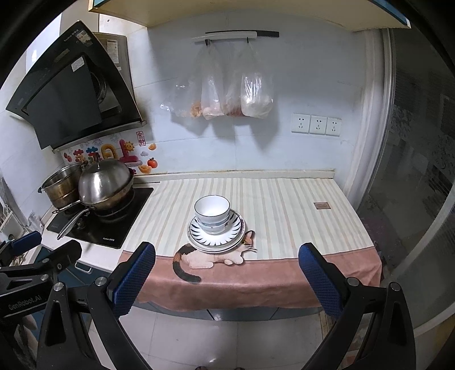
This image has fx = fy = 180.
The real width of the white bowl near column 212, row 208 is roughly eleven centimetres.
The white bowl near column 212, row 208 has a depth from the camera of fifty-nine centimetres.
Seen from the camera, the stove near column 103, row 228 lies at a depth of sixty-seven centimetres.
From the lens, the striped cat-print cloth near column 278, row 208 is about seventy-three centimetres away.
